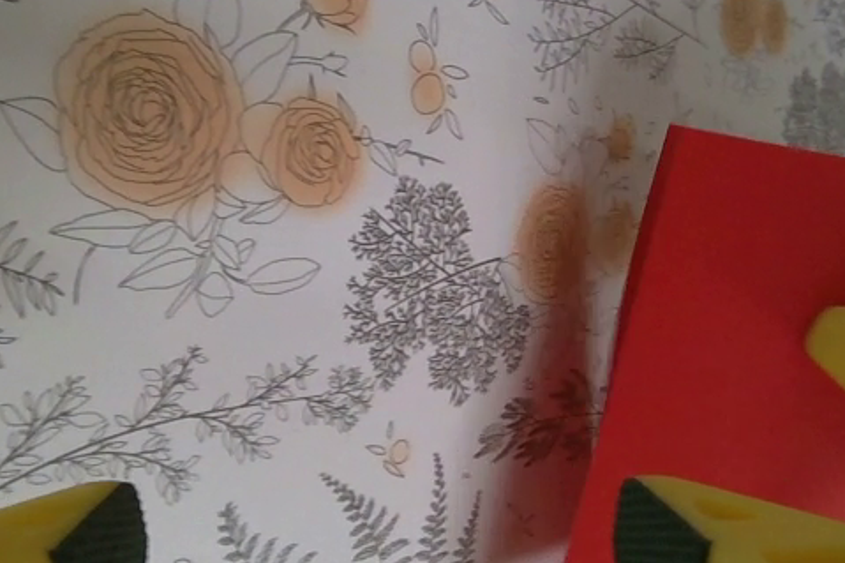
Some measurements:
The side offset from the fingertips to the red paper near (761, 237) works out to 11.1 cm to the right.
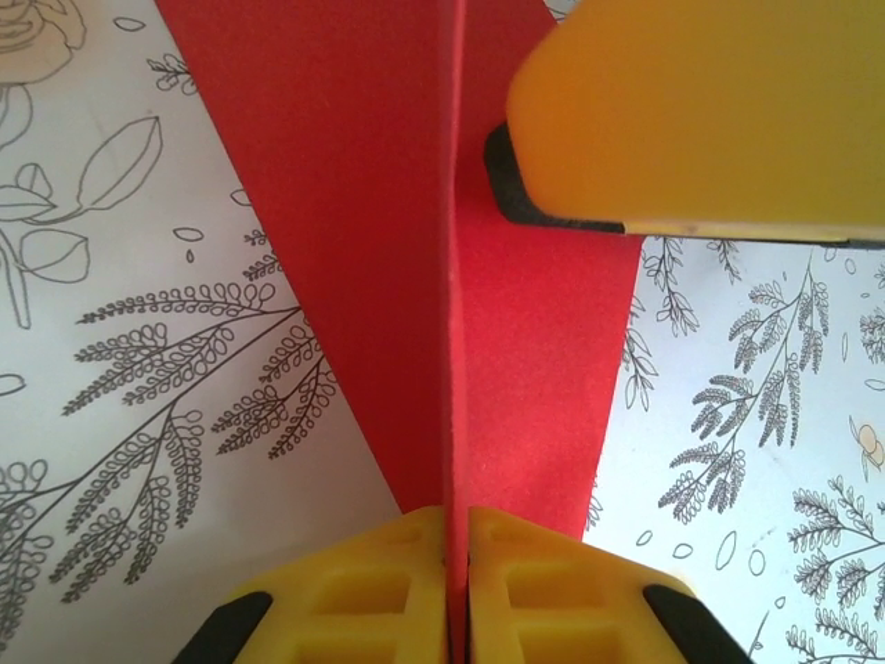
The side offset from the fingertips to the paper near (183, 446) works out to 4.3 cm to the left.
